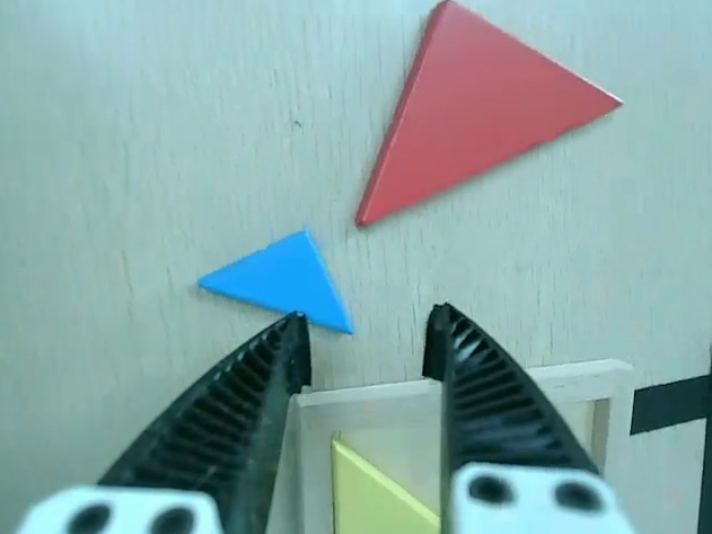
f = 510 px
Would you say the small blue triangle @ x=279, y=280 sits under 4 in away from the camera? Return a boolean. False
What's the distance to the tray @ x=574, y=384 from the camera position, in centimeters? About 19.1 cm.
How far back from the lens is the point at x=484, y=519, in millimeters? Around 72 mm.
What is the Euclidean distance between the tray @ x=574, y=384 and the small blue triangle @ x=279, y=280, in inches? Around 4.6 in.
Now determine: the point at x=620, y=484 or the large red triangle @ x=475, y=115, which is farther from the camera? It would be the point at x=620, y=484.
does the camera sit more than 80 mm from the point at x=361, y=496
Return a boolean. True
